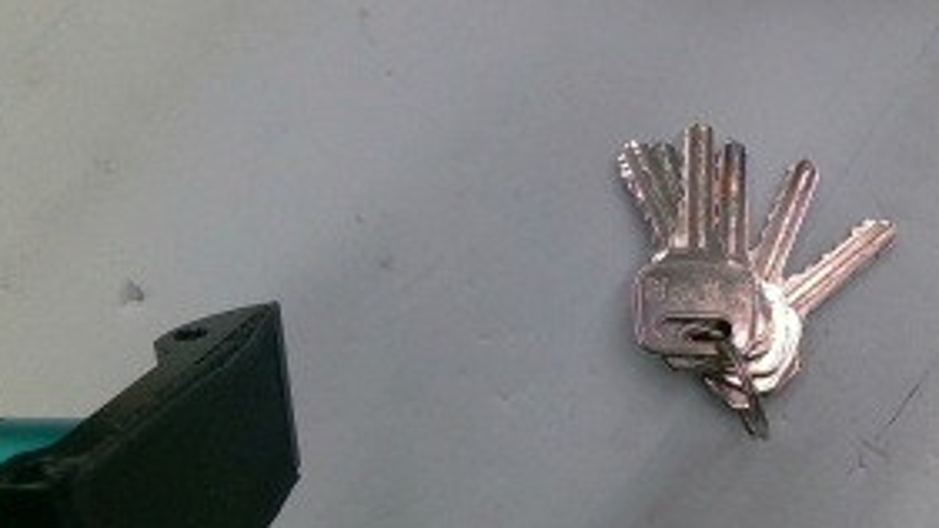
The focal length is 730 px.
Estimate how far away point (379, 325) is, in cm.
15.8
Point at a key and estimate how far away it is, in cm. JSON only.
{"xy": [696, 289], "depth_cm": 15.1}
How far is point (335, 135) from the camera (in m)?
0.168
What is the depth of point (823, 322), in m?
0.150
